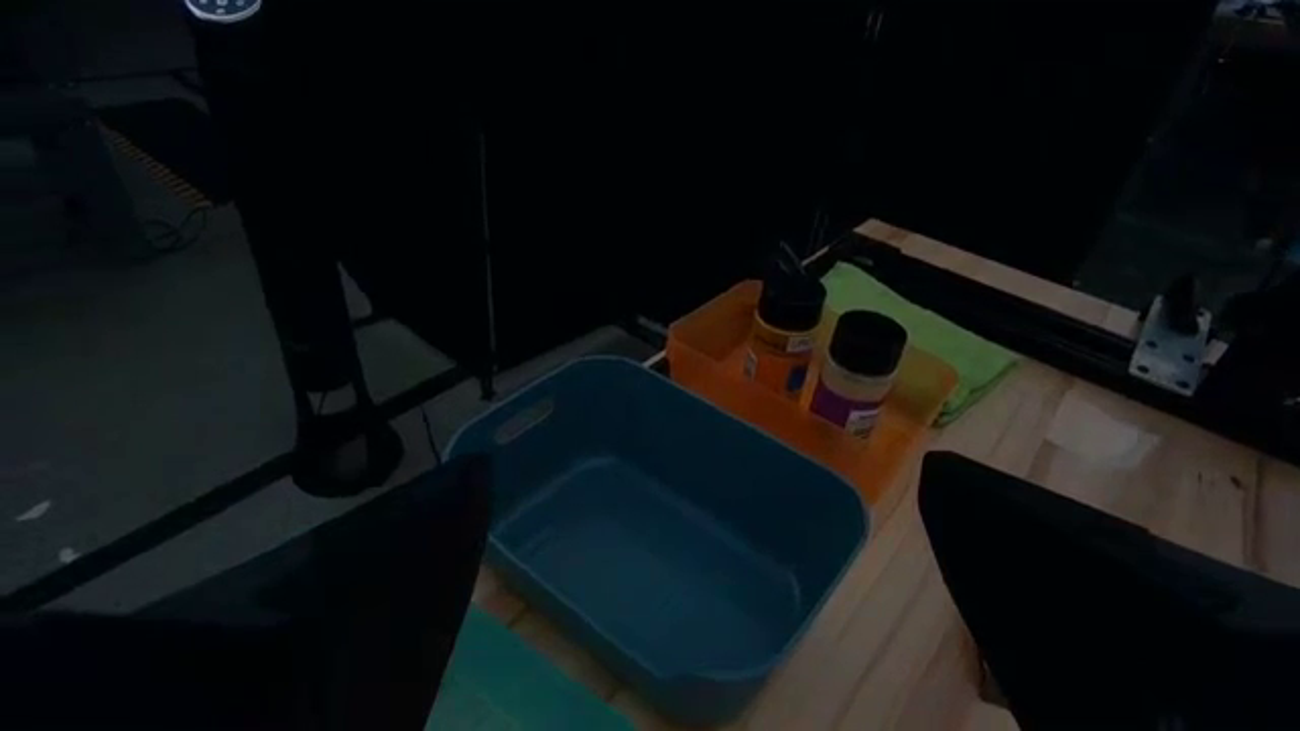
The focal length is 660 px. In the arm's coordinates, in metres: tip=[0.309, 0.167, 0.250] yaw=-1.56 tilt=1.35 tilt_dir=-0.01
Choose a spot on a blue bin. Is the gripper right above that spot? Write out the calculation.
Blue bin: at (671, 533)
Where the gripper would land: below the picture
Offset right in the picture ≈ 0.022 m
Offset up in the picture ≈ 0.216 m
Picture right, in the arm's axes = (cos(yaw), sin(yaw)) = (cos(-1.56), sin(-1.56)) = (0.011, -1.000)
Picture up, in the arm's axes = (-sin(yaw), cos(yaw)) = (1.000, 0.011)
Move = offset right * picture right + offset up * picture up = 0.022 * (0.011, -1.000) + 0.216 * (1.000, 0.011) = (0.216, -0.020) m
Target = tip + move = (0.309, 0.167) + (0.216, -0.020) = (0.525, 0.147) m
Length of the move = sqrt(0.216^2 + (-0.020)^2) = 0.217 m
Lined up (within 0.02 m)? 0.217 >= 0.02, so no
